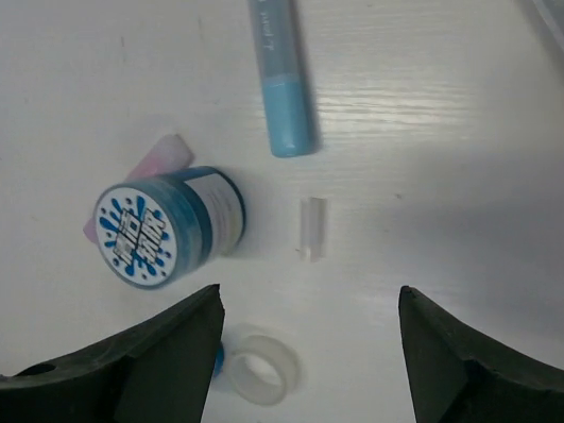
Operator: What's the forward offset of the blue pen from the fingertips along the tool axis? Use a full sentence.
Robot: The axial distance from the jaws to the blue pen is 137 mm.
Operator: How far left/right must the TCP travel to sit in line with the blue pen? Use a full sentence.
Robot: The left/right gap between the gripper fingers and the blue pen measures 18 mm left.
